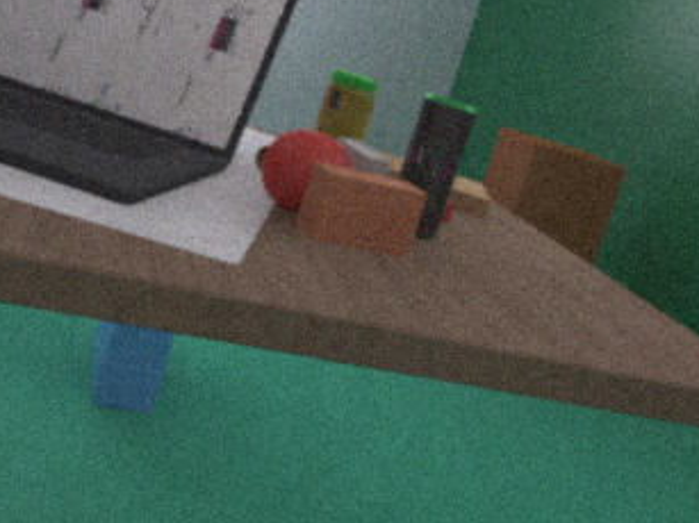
Could you estimate how far the jar near column 347, row 105 is from the camera?
About 1.071 m.
Of the laptop near column 69, row 51 and the block near column 360, row 210, which is a longer way from the camera?
The laptop.
How much distance lies between the can near column 436, row 155 and the surface at column 128, row 94, point to point?
About 0.315 m.
